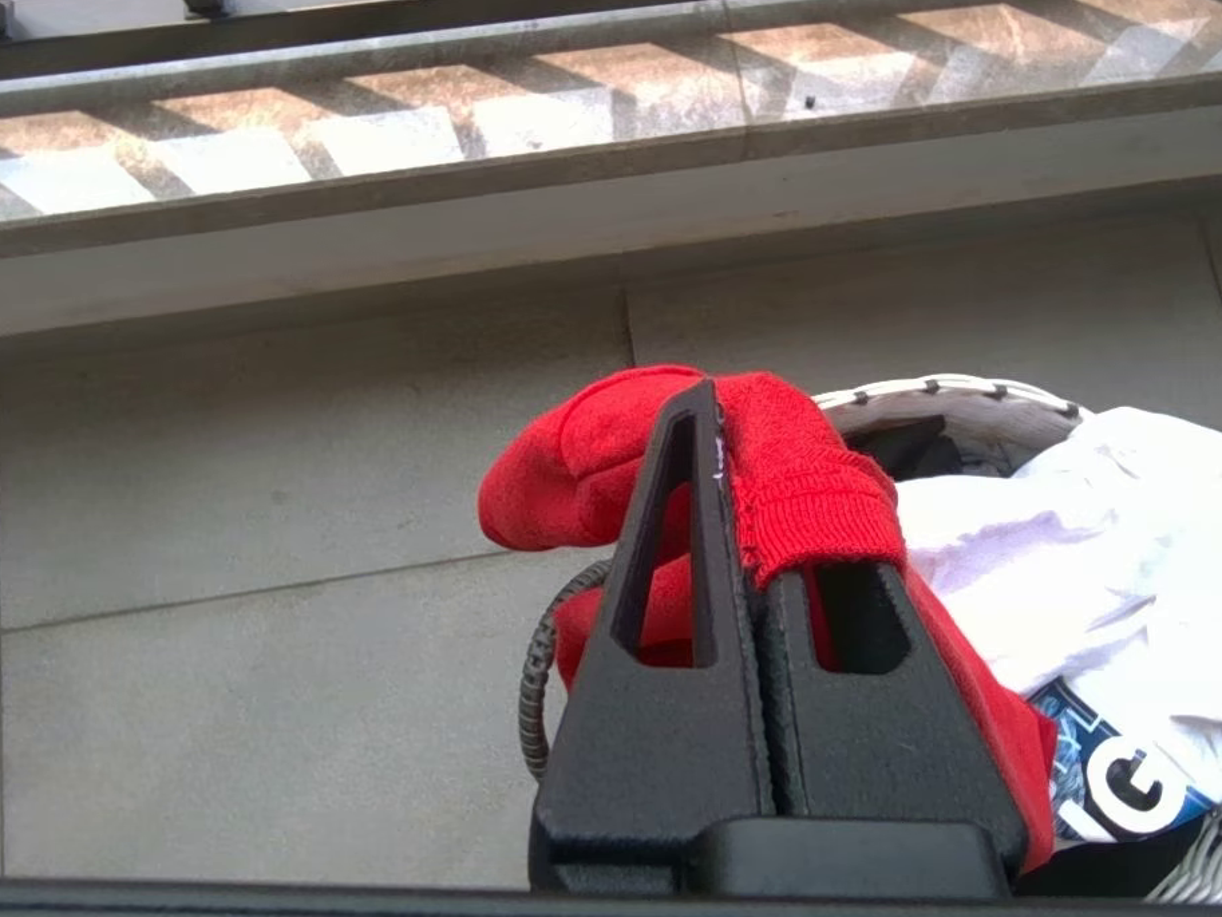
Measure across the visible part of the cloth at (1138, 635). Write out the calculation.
True span: about 20.7 cm
Edge pixels: (1065, 442), (1204, 809)
Span in the image = sqrt((1204 - 1065)^2 + (809 - 442)^2) = 392 px
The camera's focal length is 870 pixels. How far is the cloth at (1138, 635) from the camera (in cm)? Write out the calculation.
Depth = focal length * true span / span in the image = 870 * 20.7 / 392 = 45.9 cm
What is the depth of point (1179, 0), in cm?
69.7
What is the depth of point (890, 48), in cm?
66.4
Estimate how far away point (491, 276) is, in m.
0.79
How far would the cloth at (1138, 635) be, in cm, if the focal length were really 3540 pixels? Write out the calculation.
Depth = focal length * true span / span in the image = 3540 * 20.7 / 392 = 186.9 cm
